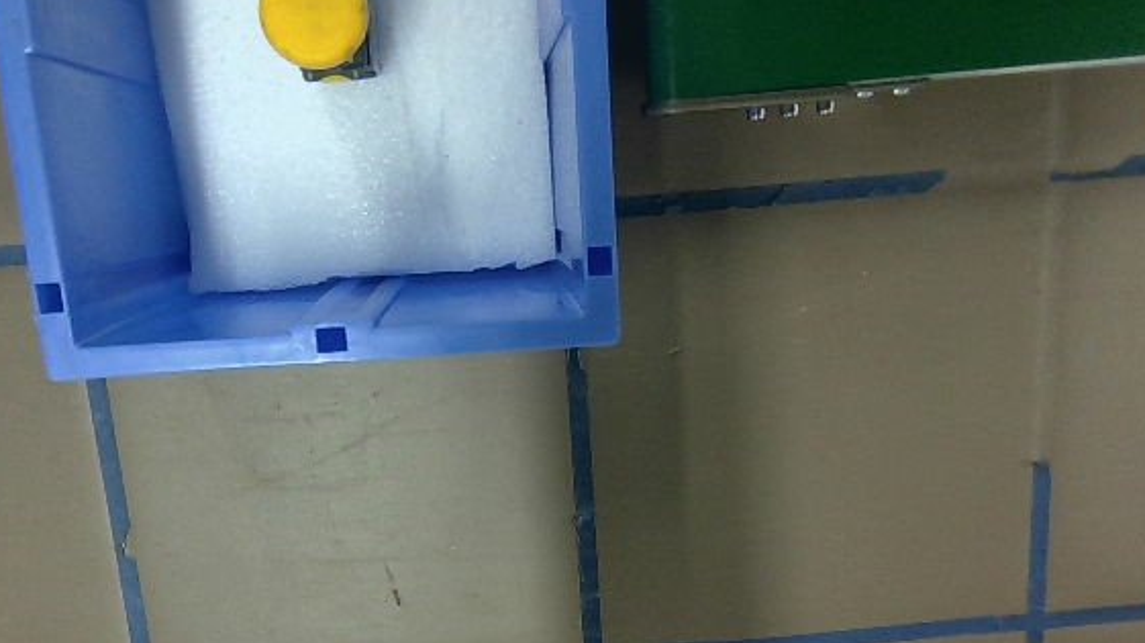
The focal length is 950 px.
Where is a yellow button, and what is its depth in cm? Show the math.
Position in the image: (313, 13)
Opposite edges: (262, 26), (371, 11)
Span in the image = sqrt((371 - 262)^2 + (26 - 11)^2) = 110 px
Actual span ≈ 3.9 cm
Depth = focal length * actual span / span in the image = 950 * 3.9 / 110 = 33.7 cm
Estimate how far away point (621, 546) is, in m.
0.496
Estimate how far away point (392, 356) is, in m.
0.326
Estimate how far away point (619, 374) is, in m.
0.476
